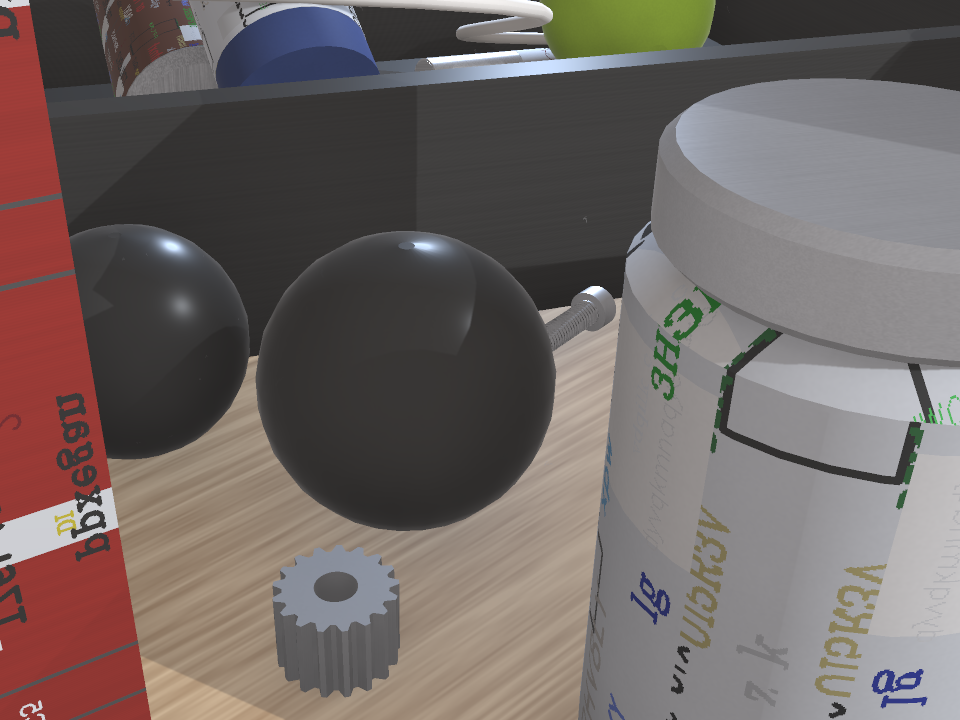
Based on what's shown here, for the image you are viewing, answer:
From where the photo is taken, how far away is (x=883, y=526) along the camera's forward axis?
0.14 meters

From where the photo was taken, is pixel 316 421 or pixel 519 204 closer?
pixel 316 421

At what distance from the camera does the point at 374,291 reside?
0.764ft

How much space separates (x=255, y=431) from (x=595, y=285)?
0.12 m

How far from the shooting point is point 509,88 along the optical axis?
31.8 cm

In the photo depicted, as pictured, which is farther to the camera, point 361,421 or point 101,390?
point 101,390

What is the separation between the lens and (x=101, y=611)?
0.16 meters

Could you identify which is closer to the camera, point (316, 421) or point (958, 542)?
point (958, 542)

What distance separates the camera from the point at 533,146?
329 mm

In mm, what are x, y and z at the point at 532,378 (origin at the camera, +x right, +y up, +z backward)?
(11, -4, -241)

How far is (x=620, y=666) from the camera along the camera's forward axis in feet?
0.60

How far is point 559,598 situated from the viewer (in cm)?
25.0

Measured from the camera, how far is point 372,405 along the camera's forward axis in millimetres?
228

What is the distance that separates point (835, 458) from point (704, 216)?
3.3cm

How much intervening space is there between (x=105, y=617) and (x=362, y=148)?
17.8 cm

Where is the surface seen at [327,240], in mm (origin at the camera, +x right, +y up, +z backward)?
(-42, 33, -321)
